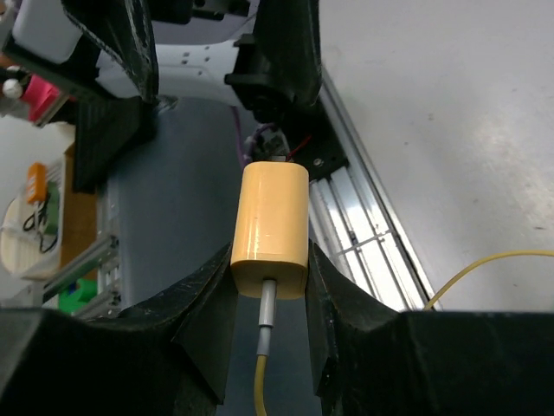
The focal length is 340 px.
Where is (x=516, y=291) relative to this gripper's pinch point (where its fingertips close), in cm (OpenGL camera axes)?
(21.8, -5.9, -15.7)

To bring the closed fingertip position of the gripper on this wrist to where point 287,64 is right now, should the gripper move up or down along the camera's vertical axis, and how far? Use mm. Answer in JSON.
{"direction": "up", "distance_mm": 89}

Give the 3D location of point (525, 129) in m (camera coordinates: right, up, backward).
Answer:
(0.244, 0.077, -0.340)

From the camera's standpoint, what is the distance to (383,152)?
1.385ft

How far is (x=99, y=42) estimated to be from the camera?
0.470 feet

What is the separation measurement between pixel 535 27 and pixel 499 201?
198mm

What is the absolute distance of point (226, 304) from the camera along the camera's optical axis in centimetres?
8.0

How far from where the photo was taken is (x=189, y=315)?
7.1 cm

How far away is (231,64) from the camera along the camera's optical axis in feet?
1.272

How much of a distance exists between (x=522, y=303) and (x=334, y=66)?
0.388 meters

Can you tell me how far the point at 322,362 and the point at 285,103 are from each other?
1.276 ft

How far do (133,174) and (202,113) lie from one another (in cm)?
21.8

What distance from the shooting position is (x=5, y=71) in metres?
1.056

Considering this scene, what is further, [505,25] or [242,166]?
[242,166]

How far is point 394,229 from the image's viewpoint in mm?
386

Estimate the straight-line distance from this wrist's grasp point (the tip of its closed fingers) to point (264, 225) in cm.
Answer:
3.3

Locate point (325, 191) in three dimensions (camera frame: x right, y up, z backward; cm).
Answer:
(5.6, 1.9, -45.1)

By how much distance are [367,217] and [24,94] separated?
1.213 metres

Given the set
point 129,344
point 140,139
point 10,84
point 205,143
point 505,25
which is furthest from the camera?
point 10,84

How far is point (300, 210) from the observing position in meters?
0.126

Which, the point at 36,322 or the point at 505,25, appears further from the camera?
the point at 505,25

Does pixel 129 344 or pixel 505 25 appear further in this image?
pixel 505 25

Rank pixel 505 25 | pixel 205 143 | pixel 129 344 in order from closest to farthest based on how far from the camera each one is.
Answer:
pixel 129 344, pixel 505 25, pixel 205 143

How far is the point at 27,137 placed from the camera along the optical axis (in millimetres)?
1342

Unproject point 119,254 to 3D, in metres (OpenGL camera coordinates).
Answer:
(-0.332, -0.097, -0.684)

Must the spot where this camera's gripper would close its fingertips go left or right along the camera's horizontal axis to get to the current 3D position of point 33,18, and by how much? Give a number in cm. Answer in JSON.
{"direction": "left", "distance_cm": 24.7}

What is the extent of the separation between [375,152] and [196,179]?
1.072 feet
